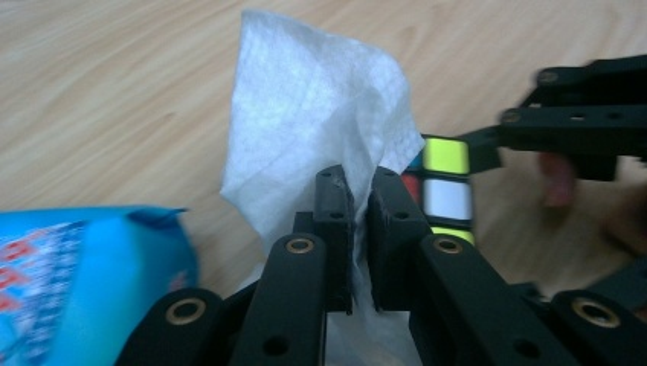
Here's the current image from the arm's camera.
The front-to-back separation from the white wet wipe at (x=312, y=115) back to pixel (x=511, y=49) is 5 inches.
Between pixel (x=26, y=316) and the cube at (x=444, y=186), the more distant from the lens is the cube at (x=444, y=186).
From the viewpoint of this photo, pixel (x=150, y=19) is 9 inches away.
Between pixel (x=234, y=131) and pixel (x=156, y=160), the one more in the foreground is pixel (x=234, y=131).
